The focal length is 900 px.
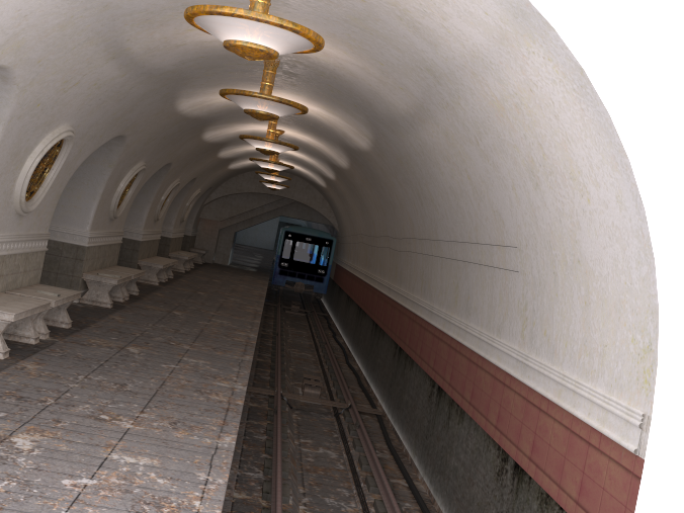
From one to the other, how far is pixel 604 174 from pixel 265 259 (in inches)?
1756

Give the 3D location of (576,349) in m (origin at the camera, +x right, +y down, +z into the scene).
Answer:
(1.80, 0.71, 6.88)

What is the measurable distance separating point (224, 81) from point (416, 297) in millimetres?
4626

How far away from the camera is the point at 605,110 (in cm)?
537

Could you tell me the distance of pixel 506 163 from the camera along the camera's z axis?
7995 millimetres

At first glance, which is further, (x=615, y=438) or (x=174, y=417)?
(x=174, y=417)

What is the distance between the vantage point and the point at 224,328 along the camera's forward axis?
15.8 meters

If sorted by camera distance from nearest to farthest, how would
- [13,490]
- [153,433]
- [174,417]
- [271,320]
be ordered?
1. [13,490]
2. [153,433]
3. [174,417]
4. [271,320]

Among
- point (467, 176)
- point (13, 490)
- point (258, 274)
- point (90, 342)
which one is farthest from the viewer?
point (258, 274)

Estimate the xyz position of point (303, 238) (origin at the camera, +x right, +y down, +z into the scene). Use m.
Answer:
(-1.50, -0.71, 34.71)

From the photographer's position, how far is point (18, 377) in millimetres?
8795

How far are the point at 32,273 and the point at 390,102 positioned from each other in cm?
540

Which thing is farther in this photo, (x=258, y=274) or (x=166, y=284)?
(x=258, y=274)

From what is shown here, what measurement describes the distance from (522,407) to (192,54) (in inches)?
232

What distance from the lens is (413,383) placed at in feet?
46.5

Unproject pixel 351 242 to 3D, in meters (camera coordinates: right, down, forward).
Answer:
(0.31, -0.45, 28.65)

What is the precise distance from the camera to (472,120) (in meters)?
8.30

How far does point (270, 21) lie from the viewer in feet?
19.3

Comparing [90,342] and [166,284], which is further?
[166,284]

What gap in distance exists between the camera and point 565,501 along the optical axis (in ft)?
21.6

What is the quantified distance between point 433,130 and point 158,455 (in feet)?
15.9

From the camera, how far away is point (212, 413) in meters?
8.89

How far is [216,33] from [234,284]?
67.3 feet
